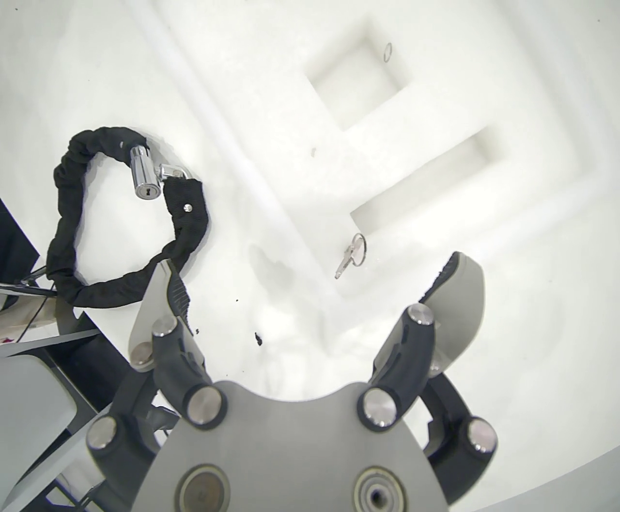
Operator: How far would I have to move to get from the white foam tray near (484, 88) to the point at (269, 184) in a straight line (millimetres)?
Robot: Approximately 151 millimetres.
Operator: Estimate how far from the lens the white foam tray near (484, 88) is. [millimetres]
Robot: The camera is 129 millimetres from the white foam tray near (484, 88).
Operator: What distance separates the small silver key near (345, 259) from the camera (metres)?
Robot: It's about 0.167 metres away.
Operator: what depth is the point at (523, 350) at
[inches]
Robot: The depth is 7.4 inches.
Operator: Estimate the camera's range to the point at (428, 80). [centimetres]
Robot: 13.6 centimetres, roughly.
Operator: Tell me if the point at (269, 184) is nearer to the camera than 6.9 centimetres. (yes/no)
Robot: No
